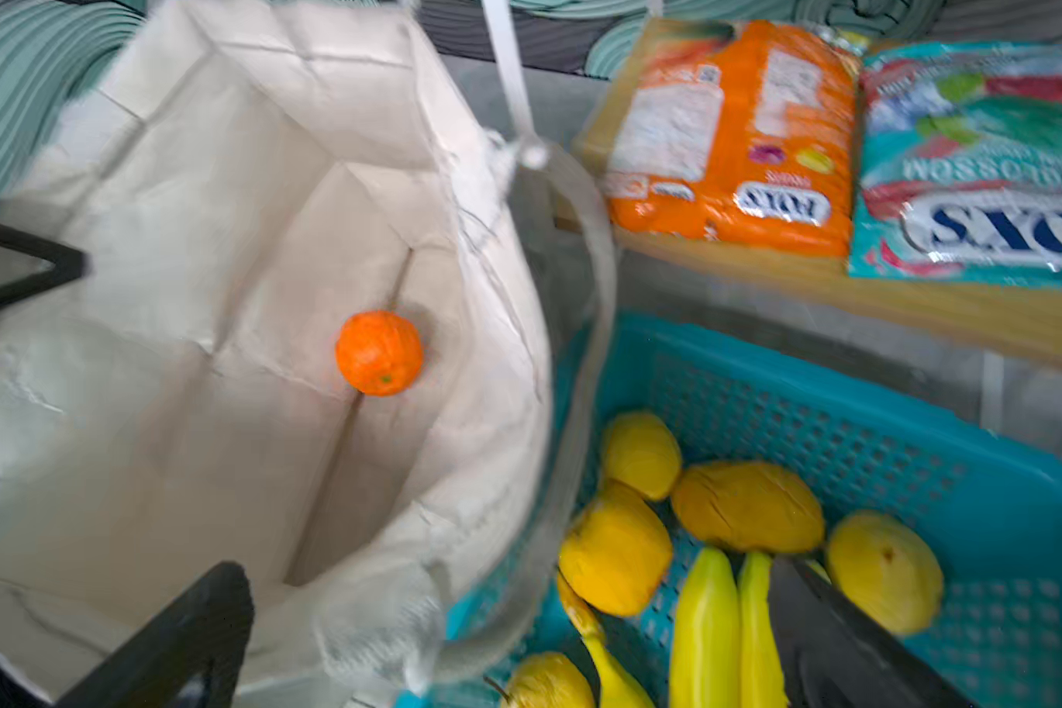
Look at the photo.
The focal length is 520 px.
Suppose each object is pasted where the other one was. Is the round orange toy fruit at (377, 351) now to the right or left of the orange packet at (728, 164)?
right
A curtain is raised over the photo from its bottom edge. Which of the orange packet at (728, 164) or the round orange toy fruit at (377, 351) gets covered first?
the round orange toy fruit
Would someone be mistaken to describe the orange packet at (728, 164) as smaller than the round orange toy fruit at (377, 351)?
yes
If x were measured leftward from the right edge, which of the bag at (134, 432) and the image centre would have the higher x, the centre or the object?
the object
If the camera were level and pointing due south, would the bag at (134, 432) be toward the east or west?
east
